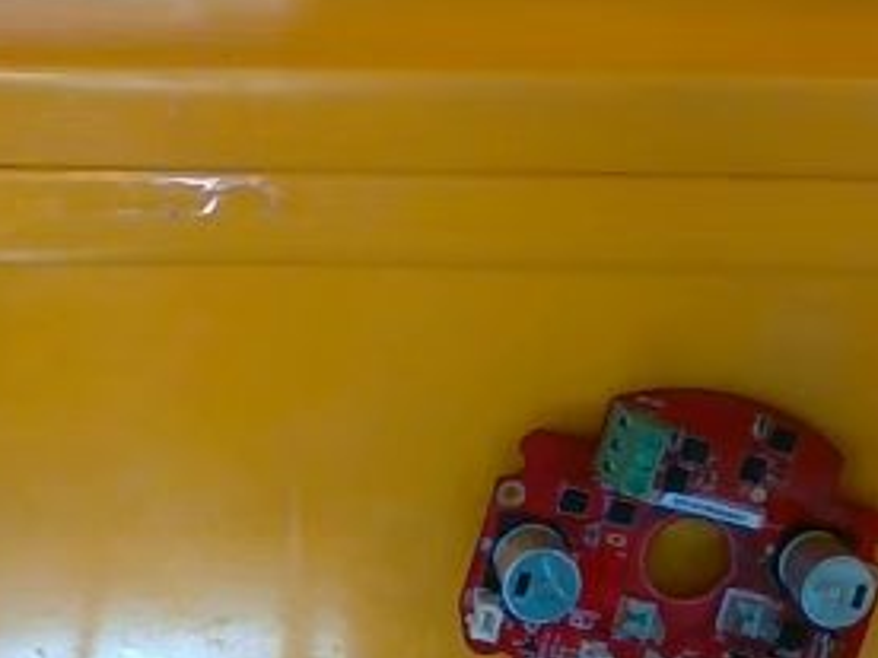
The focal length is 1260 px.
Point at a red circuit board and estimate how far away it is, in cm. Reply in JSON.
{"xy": [567, 570], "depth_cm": 25.2}
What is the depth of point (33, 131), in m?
0.178
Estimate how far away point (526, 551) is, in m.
0.251
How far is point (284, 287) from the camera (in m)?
0.255
